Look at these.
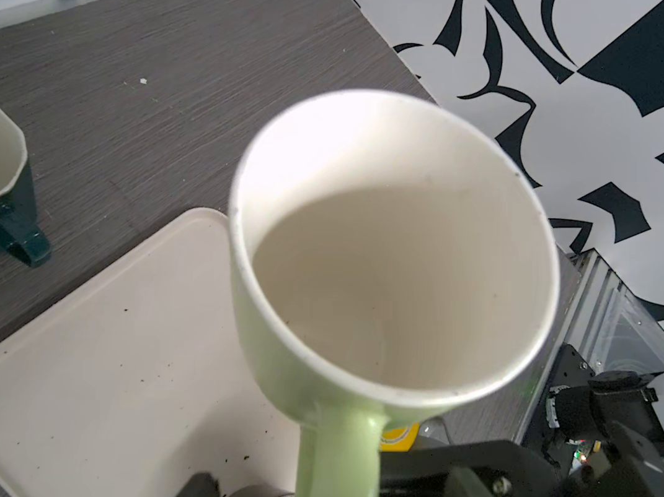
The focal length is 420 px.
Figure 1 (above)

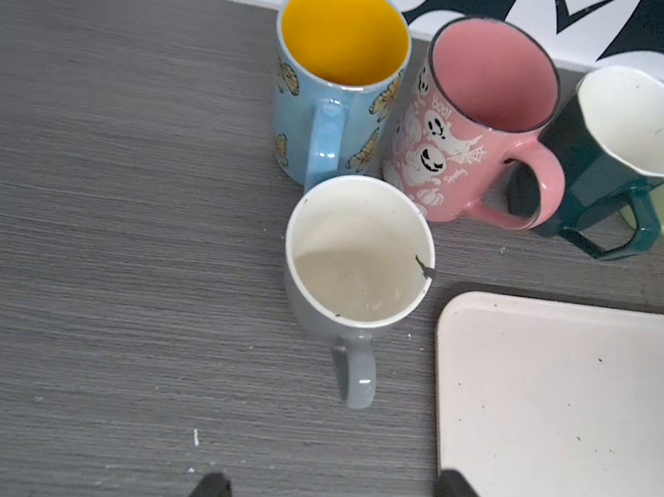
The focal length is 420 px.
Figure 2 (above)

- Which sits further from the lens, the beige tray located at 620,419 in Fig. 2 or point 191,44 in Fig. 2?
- Point 191,44 in Fig. 2 is farther.
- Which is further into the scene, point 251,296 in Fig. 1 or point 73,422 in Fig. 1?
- It's point 73,422 in Fig. 1.
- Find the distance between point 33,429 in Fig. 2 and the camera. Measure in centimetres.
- It's 25.3 cm away.
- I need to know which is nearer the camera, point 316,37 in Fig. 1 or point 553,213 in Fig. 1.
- Point 316,37 in Fig. 1 sits closer.
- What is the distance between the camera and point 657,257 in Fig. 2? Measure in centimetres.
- It's about 37.4 cm away.
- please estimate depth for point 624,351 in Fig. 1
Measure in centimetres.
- 67.5 cm, roughly.
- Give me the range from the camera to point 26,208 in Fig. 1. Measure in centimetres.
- Depth: 30.3 cm.
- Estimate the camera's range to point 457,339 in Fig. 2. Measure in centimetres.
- It's about 31.3 cm away.
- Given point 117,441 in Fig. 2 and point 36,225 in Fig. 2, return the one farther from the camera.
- Point 36,225 in Fig. 2.
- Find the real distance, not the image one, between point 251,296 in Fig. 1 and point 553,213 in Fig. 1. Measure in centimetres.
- My estimate is 78.9 cm.
